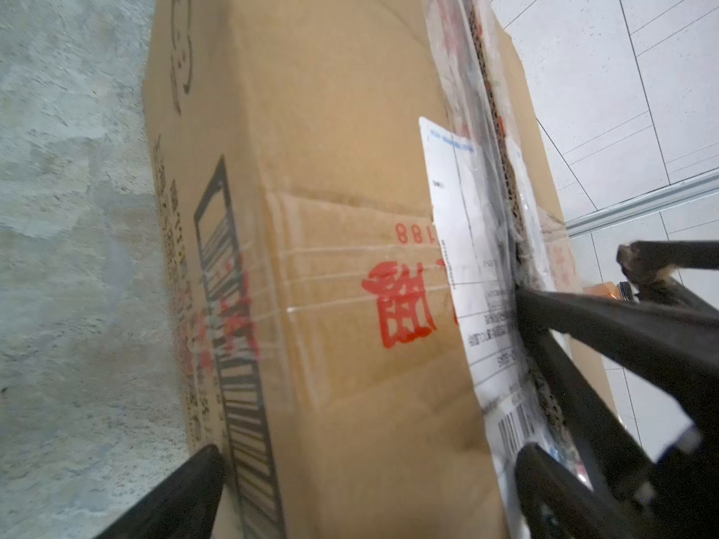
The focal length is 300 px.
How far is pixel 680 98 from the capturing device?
1.458 feet

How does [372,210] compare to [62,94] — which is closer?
[372,210]

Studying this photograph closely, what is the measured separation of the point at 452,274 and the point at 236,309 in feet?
0.188

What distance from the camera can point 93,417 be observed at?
0.391 feet

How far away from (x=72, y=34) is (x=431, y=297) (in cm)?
20.3

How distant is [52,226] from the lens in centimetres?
12.8

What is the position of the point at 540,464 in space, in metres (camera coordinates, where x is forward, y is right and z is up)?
(0.076, 0.048, -0.048)

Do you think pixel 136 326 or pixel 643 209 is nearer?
pixel 136 326

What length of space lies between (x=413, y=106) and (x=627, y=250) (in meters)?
0.119

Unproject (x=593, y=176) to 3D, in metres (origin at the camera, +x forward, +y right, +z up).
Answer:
(0.598, 0.469, 0.171)

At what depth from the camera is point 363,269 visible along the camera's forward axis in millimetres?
67

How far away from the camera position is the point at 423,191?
8.5cm

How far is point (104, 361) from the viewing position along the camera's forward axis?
12.6 cm

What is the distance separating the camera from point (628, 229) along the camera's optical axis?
0.661 metres

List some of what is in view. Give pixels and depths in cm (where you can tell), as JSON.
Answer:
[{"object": "white shipping label", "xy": [459, 261], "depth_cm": 8.9}, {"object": "printed barcode", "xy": [235, 373]}]

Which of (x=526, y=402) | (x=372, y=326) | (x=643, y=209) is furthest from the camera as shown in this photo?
(x=643, y=209)

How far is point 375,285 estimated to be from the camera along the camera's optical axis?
6.8 cm

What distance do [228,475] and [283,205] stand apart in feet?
0.234
